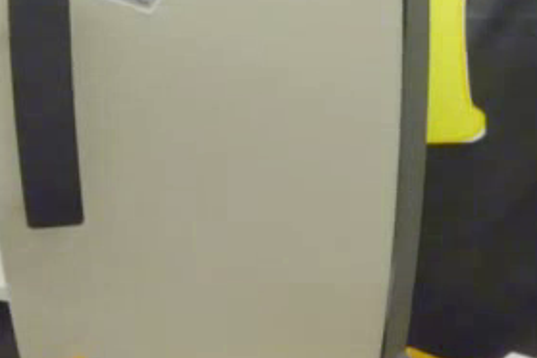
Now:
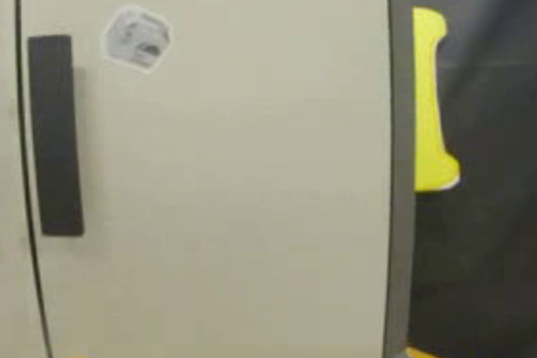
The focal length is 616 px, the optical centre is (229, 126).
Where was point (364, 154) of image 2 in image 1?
[373, 100]
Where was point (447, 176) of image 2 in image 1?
[472, 129]
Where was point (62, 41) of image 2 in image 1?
out of view
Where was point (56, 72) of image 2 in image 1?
[51, 4]
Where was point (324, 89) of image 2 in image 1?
[332, 31]
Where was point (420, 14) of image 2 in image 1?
out of view
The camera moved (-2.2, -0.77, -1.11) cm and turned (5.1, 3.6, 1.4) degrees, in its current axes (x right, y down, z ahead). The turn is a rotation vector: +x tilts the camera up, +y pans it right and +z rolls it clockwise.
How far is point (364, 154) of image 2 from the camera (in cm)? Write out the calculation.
Same point in image 1: (373, 100)
Lens distortion: small
Corrected for the turn = (373, 100) rotated by (-5.1, -3.6, -1.4) degrees = (333, 152)
Disparity in x = 333 - 364 = -31 px
Pixels from centre = 333 - 229 = 104 px
Depth = (focal length * move right - pixels from centre * move ahead) / disparity = (616 * (-2.2) - 104 * (-1.11)) / (-31) = (-1355.2 - (-115.44)) / (-31) = -1239.76 / (-31) = 40.0 cm
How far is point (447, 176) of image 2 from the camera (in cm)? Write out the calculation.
Same point in image 1: (472, 129)
Lens distortion: too large to triangulate
Depth by eye ~ 93.5 cm
